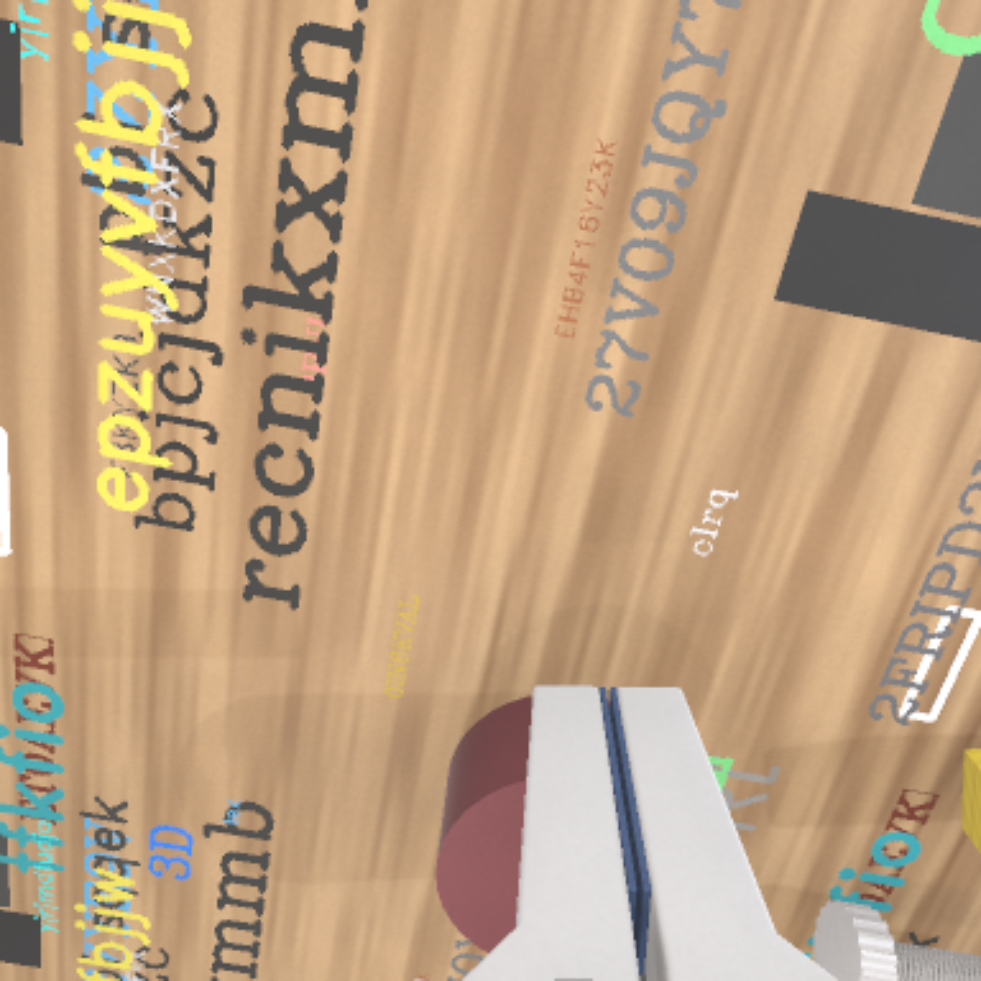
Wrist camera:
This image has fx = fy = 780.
Q1. Estimate the straight-line distance from the gripper tips to the bolt @ (874, 956).
A1. From the fingertips, the distance to the bolt @ (874, 956) comes to 8.4 cm.

Q2. The point at (657, 392): how far in front of the fingers, along the direction the hand points?
A2. In the pointing direction, the distance still to close between the jaws and the point at (657, 392) is 2.8 cm.

Q3. Would moving the gripper 5.1 cm in its pointing direction leave it still before the point at (440, 670)?
A3. No.

Q4. Teleop check: in the wrist view, should I jog up or down to line up with the point at (657, 392), and how far?
A4. To line the gripper up with the point at (657, 392) in its own frame, it must move 4.4 cm up.

Q5. Should the end effector go left or right so it's aligned with the point at (440, 670)?
A5. Relative to the end effector, the point at (440, 670) falls on the left.

